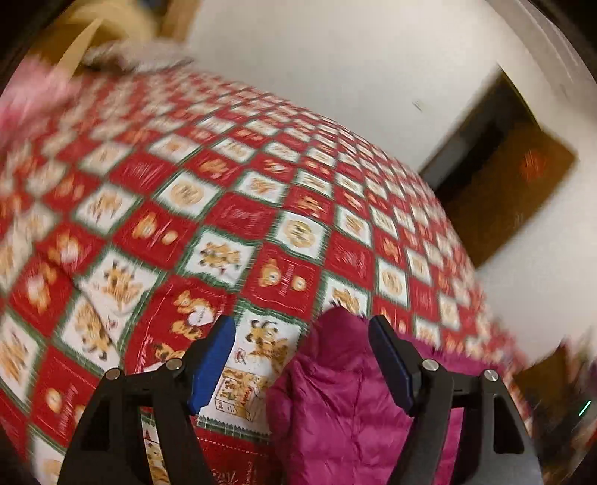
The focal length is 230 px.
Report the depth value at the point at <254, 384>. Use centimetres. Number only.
20.2
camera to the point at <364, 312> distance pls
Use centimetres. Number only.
33.1
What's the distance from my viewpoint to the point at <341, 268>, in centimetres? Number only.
36.2
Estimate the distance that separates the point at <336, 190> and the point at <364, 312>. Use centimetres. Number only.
30.8
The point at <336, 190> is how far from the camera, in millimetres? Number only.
523
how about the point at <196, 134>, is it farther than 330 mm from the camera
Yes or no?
yes
